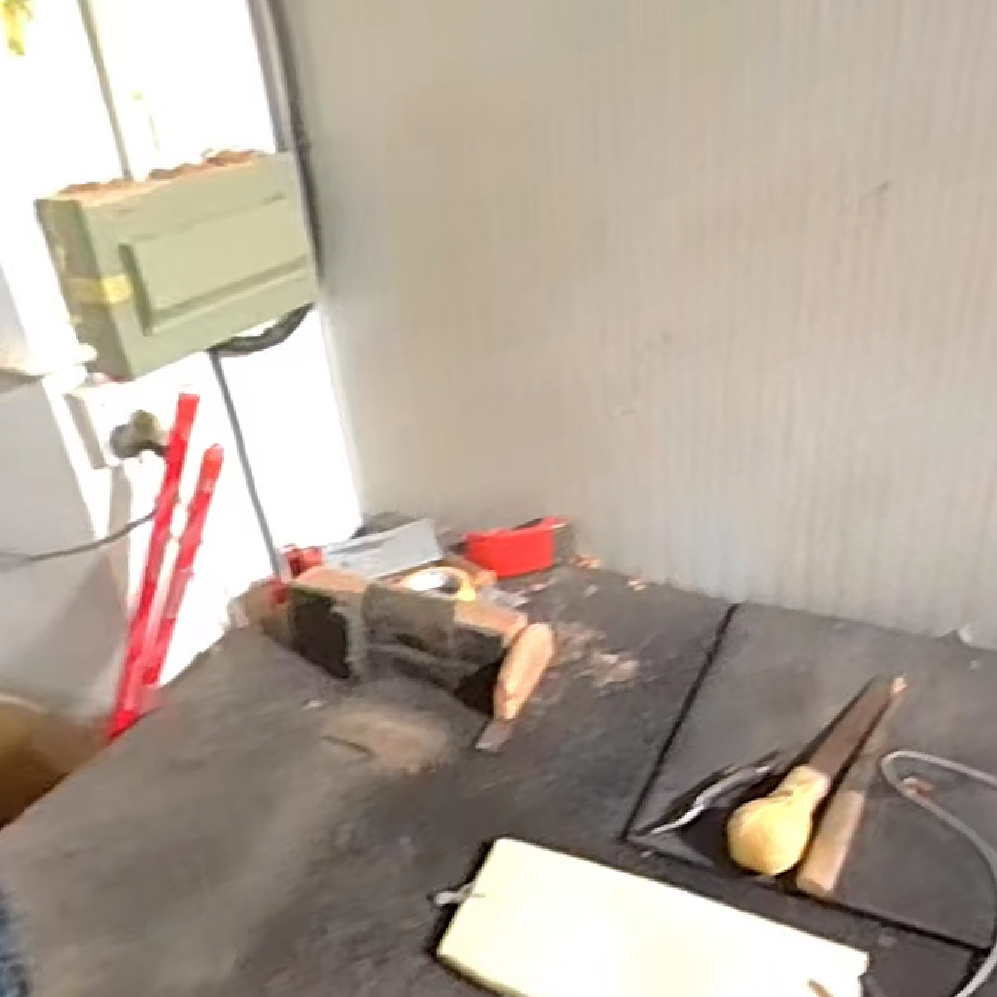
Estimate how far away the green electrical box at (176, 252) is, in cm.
109.3
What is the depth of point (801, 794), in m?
0.96
